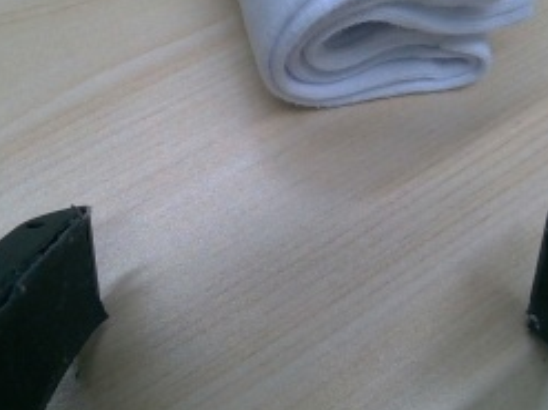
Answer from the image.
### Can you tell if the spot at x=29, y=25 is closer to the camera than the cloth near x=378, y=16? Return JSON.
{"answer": false}

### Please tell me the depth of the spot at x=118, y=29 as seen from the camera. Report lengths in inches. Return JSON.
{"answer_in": 5.3}

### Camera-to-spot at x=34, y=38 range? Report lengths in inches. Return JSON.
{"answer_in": 5.3}

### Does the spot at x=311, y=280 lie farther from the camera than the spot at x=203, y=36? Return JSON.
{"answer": false}

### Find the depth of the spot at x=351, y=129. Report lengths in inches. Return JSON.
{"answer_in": 4.7}

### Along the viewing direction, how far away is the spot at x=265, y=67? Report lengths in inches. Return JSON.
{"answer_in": 4.2}

